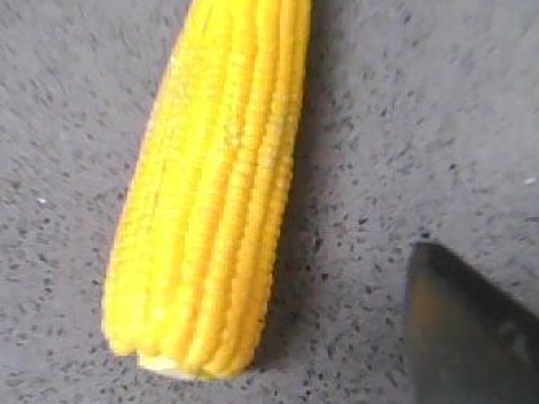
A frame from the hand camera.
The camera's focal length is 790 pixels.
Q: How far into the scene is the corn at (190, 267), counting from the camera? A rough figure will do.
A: 231 mm
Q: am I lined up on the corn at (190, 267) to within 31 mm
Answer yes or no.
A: No
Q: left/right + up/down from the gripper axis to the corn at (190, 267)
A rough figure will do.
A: 6 mm to the right / 59 mm down
